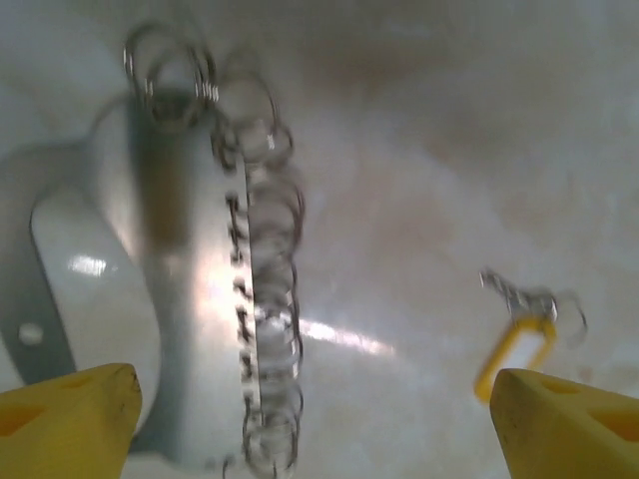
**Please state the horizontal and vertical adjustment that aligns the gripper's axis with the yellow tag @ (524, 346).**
3.6 inches to the right; 1.7 inches down

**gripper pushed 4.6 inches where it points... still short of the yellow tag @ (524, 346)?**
no

